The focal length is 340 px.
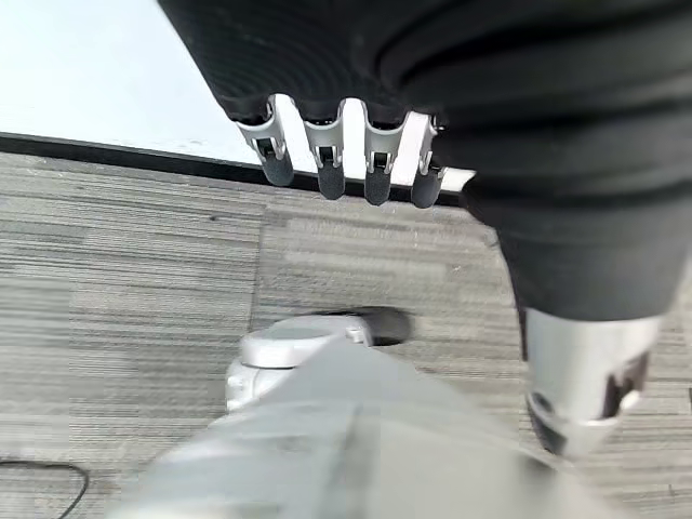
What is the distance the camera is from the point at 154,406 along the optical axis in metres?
0.527

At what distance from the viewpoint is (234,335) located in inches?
21.73

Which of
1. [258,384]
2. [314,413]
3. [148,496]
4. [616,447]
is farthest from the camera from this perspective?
[616,447]

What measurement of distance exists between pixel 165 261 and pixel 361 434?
503mm

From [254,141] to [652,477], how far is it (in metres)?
0.814

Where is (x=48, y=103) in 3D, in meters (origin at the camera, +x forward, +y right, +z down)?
(0.505, -0.459, -0.264)

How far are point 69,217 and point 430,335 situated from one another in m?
0.630

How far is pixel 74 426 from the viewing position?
0.513 m

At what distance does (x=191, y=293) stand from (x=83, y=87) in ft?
1.078

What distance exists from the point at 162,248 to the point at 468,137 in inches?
23.66

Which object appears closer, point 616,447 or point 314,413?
point 314,413

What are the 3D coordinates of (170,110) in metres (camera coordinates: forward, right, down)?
(0.514, -0.277, -0.254)

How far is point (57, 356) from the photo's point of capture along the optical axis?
0.524 metres

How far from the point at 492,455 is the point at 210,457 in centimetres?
14.4

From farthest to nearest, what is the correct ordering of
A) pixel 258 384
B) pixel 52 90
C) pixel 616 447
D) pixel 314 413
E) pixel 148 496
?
pixel 616 447 > pixel 52 90 > pixel 258 384 > pixel 314 413 > pixel 148 496

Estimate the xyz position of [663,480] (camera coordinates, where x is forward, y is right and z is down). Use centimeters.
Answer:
(57.8, 53.7, 35.1)

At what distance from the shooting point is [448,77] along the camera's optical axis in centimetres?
5.7

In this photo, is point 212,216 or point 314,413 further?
point 212,216

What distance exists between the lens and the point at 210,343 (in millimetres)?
547

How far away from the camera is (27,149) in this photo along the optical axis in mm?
565

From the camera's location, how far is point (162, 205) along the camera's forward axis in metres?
0.571

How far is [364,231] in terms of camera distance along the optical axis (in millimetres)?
596
